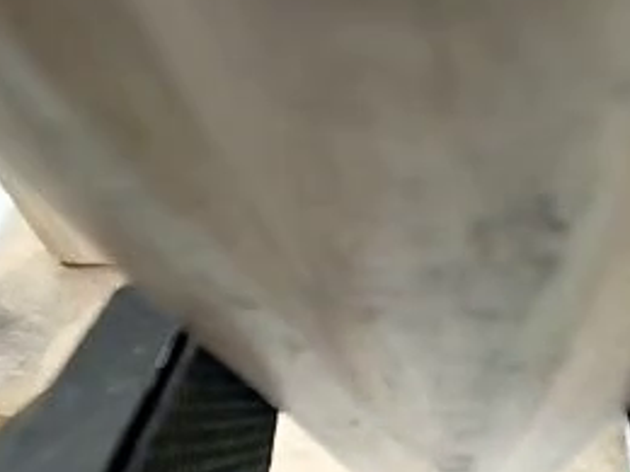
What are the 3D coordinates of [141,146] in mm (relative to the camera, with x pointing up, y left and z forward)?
(6, 12, 53)

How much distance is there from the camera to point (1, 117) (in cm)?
5.4

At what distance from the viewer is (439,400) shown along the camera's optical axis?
68 mm

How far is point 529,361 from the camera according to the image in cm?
6.3

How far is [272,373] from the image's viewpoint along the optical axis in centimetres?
7.5

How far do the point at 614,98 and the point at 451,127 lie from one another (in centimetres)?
1.0

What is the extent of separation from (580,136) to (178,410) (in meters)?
0.042

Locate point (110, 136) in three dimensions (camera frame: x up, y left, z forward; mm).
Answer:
(7, 14, 53)

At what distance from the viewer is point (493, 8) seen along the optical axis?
38 mm

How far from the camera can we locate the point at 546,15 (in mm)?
38

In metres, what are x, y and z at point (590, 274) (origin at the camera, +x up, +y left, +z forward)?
(-0.003, -0.021, 0.055)

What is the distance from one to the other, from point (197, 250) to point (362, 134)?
20 millimetres

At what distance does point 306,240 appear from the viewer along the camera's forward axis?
0.056 meters

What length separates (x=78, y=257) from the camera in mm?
305

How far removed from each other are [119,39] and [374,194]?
0.061 feet

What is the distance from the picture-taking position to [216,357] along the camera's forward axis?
2.92 inches
